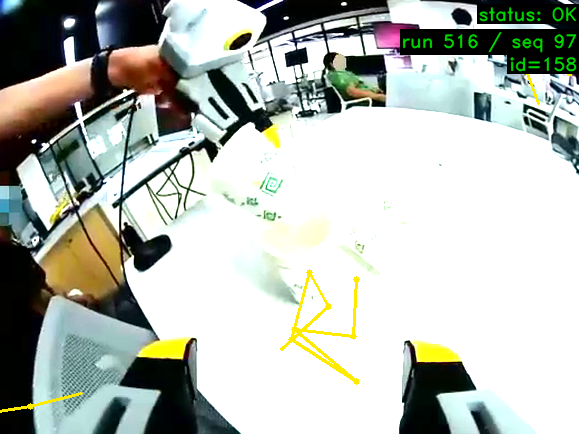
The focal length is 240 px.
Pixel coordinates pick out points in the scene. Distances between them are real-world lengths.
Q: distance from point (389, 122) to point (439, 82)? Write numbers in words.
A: forty centimetres
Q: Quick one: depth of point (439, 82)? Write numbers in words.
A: seventy-six centimetres
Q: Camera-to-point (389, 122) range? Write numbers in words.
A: seventy-six centimetres
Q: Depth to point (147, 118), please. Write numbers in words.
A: four hundred fifty-seven centimetres
